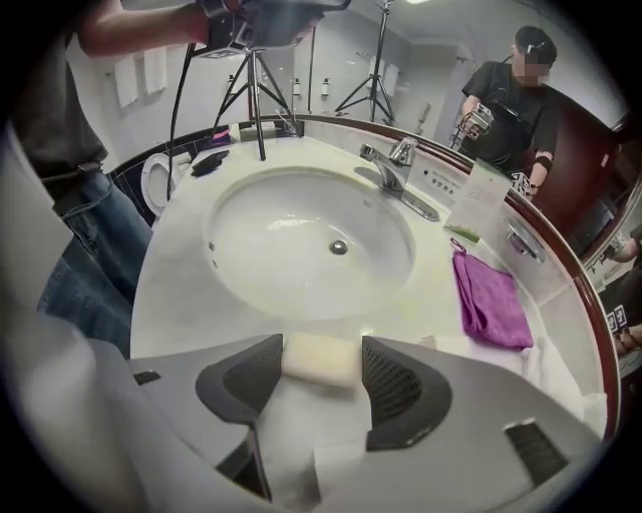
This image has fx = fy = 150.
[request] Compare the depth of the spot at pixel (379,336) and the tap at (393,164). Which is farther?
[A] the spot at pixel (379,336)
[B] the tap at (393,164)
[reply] [B] the tap at (393,164)
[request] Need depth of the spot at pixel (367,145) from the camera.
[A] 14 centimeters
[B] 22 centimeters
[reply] [B] 22 centimeters
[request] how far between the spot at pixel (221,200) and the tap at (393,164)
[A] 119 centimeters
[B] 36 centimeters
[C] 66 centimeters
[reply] [B] 36 centimeters
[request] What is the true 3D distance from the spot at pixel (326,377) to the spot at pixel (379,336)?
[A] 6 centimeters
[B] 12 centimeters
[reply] [A] 6 centimeters
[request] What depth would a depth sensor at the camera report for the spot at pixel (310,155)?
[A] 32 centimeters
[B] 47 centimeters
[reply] [B] 47 centimeters
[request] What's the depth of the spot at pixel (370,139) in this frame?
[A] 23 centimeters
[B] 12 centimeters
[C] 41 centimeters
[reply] [C] 41 centimeters
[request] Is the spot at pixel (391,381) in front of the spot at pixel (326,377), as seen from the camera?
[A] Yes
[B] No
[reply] [A] Yes
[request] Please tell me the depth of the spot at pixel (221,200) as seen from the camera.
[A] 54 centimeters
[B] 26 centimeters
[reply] [B] 26 centimeters
